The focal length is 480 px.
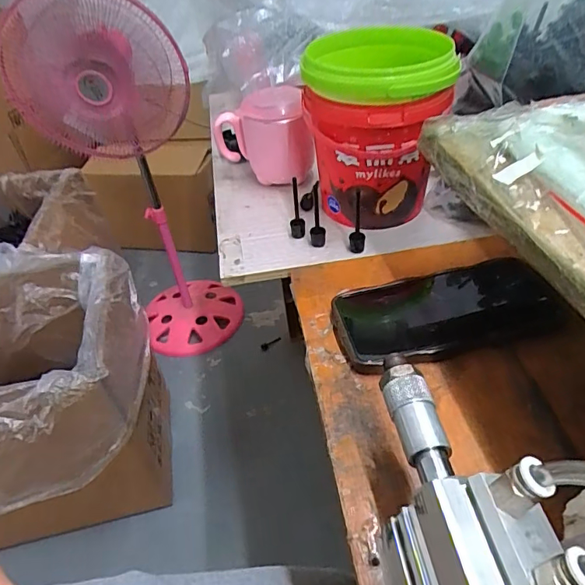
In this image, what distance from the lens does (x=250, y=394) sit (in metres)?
1.245

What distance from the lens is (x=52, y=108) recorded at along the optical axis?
3.350 feet

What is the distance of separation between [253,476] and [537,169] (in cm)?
100.1

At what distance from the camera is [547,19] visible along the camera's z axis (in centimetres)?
43.1

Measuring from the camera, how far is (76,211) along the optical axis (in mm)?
1181

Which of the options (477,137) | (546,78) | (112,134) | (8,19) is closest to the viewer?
(477,137)

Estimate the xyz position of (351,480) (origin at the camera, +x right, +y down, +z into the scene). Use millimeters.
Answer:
(35, 113, 290)

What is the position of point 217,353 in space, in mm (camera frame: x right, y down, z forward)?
(-209, 170, 1340)

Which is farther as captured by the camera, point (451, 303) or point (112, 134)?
point (112, 134)

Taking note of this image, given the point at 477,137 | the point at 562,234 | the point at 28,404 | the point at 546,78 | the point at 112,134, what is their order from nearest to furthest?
the point at 562,234, the point at 477,137, the point at 546,78, the point at 28,404, the point at 112,134

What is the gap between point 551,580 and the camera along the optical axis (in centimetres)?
15.6

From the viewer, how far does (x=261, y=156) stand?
1.825 feet

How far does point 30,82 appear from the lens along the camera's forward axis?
38.62 inches

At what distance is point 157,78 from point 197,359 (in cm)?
71.5

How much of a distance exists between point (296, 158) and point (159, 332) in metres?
0.973

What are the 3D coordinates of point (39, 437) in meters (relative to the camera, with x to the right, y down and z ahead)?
(-0.361, 0.207, 0.685)

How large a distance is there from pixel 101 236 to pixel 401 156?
1066 mm

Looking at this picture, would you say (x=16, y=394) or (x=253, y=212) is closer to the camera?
(x=253, y=212)

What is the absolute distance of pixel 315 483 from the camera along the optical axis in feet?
3.528

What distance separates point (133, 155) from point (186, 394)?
1.966ft

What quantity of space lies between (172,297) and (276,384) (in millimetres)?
452

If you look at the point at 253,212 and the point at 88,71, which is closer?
the point at 253,212

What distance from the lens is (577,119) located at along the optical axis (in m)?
0.288
